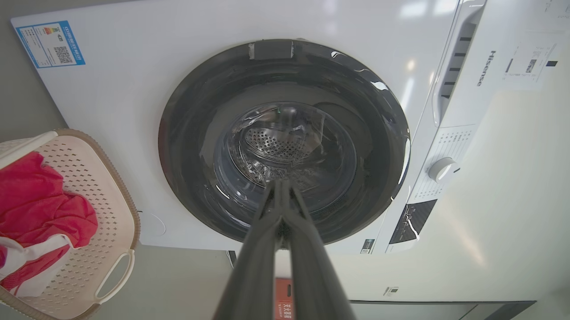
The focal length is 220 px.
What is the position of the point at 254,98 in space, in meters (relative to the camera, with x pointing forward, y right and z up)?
(0.384, -0.052, 0.124)

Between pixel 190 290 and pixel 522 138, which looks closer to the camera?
pixel 522 138

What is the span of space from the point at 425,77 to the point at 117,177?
2.018ft

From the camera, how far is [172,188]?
46.3cm

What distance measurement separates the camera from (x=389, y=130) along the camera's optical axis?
0.394 m

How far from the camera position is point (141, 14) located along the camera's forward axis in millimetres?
326

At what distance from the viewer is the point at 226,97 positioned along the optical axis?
374 millimetres

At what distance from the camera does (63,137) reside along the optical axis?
344 millimetres

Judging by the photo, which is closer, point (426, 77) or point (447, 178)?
point (426, 77)

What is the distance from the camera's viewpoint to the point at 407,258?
840mm

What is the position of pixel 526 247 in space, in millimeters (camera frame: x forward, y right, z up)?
(759, 898, -293)

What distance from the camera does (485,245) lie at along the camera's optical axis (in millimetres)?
744

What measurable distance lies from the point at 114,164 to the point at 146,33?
28.6cm

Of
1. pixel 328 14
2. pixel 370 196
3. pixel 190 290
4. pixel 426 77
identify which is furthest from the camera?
pixel 190 290

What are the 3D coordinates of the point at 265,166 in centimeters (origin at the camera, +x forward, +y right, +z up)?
(50.7, -4.5, 0.8)

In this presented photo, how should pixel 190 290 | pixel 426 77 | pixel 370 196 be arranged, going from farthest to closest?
pixel 190 290, pixel 370 196, pixel 426 77

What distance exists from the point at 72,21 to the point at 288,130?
40.4 cm

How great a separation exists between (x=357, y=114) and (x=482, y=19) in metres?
0.251

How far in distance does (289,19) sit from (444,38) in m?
0.261

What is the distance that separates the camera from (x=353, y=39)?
1.127 ft

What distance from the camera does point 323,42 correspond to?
0.346 m

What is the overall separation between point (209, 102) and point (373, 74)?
0.274 m
